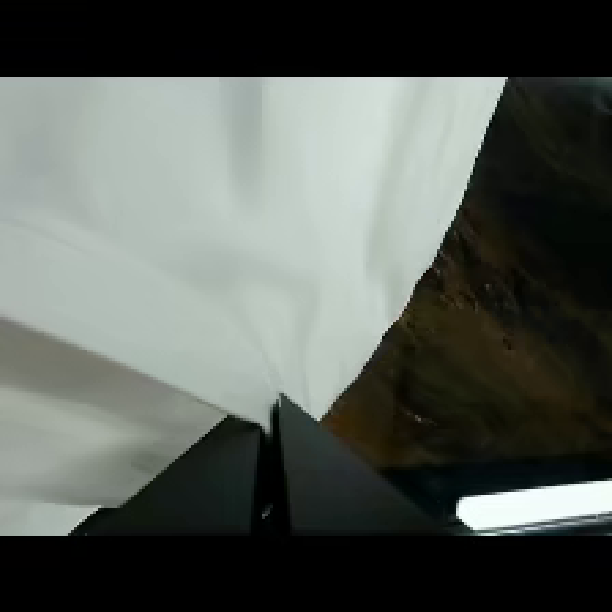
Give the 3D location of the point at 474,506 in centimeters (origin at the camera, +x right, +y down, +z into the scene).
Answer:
(12.7, 10.2, 38.2)

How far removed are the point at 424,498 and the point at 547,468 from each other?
0.297 feet

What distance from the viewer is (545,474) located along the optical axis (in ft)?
1.30

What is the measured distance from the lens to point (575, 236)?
363mm

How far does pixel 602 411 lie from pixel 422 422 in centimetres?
13.3

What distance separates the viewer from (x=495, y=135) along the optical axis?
1.080 ft

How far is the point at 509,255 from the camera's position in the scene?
1.150 feet

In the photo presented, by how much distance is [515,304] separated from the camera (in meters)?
0.36

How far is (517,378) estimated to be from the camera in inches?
14.75

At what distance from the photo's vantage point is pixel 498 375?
369mm

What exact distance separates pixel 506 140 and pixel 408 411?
15.5cm

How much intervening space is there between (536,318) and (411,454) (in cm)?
10.9

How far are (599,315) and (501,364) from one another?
73mm

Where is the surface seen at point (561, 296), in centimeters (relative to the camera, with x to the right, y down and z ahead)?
(17.5, -2.5, 37.0)

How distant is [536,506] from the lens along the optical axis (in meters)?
0.40

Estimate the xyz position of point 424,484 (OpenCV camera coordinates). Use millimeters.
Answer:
(94, 86, 367)

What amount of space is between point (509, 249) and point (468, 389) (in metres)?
0.08

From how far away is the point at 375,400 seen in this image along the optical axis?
0.34m
